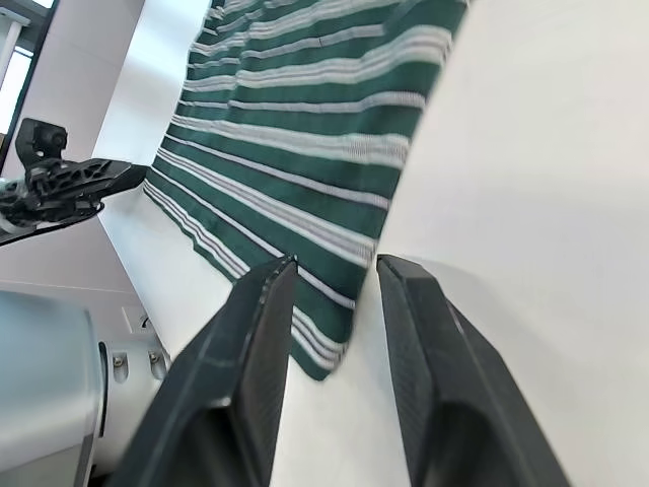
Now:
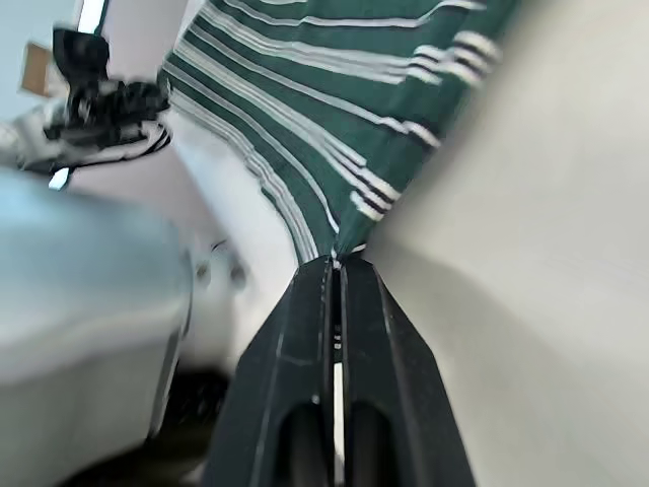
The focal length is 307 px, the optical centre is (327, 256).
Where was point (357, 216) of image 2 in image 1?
moved
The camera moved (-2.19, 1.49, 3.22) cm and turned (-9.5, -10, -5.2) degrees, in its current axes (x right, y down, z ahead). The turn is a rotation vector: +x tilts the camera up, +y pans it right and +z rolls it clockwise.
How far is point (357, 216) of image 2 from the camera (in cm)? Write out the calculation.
Match in image 1: it moved, so can't triangulate
Depth ≈ 9.6 cm
